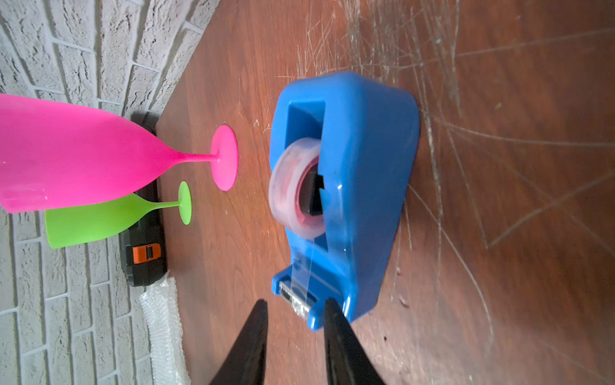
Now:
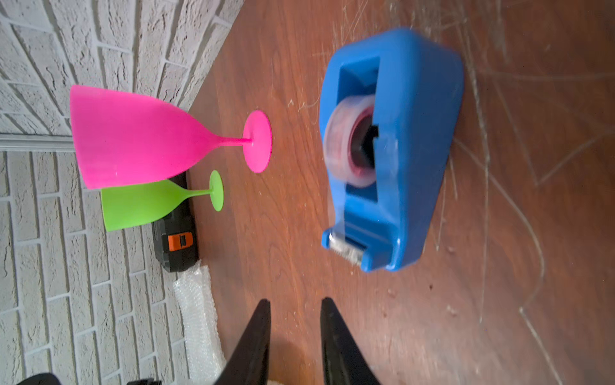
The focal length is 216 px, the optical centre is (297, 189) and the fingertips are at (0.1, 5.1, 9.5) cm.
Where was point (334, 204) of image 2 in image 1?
[289, 242]
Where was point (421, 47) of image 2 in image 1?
[369, 95]
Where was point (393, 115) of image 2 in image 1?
[338, 168]
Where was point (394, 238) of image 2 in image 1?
[345, 290]
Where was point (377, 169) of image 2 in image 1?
[325, 221]
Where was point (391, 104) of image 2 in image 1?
[335, 156]
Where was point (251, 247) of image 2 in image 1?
[216, 267]
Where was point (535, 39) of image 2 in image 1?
[487, 95]
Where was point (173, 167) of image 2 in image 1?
[120, 189]
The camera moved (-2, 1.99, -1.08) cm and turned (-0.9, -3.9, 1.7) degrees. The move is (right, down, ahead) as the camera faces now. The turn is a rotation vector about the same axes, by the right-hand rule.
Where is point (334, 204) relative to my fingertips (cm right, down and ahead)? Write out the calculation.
Match in image 1: (289, 242)
Lens distortion: small
With the camera's turn undone = (289, 242) rotated by (0.9, 3.9, -1.7) degrees = (305, 238)
Disparity in y = 238 - 204 = 34 px
Pixels from centre = 238 - 189 = 49 px
Depth = (focal length * move down - pixels from centre * move ahead) / disparity = (216 * 1.99 - 49 * (-1.08)) / 34 = (429.84 - (-52.92)) / 34 = 482.76 / 34 = 14.2 cm
Right of the camera = (x - centre x) * depth / focal length = (334 - 297) * 14.2 / 216 = 2.4 cm
Down from the camera = (y - centre y) * depth / focal length = (204 - 189) * 14.2 / 216 = 1.0 cm
From the fingertips = (right, down, depth) - fingertips = (2.4, 1.0, 14.2) - (0.1, 5.1, 9.5) = (2.3, -4.1, 4.7) cm
Between the fingers? no
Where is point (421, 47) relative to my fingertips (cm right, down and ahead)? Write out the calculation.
Match in image 1: (369, 95)
Lens distortion: small, but non-square pixels can throw off triangulation
Estimated depth: about 8.6 cm
Right of the camera: about 5.0 cm
Down from the camera: about -5.3 cm
From the fingertips = (right, down, depth) - fingertips = (5.0, -5.3, 8.6) - (0.1, 5.1, 9.5) = (4.9, -10.4, -0.9) cm
Between the fingers? no
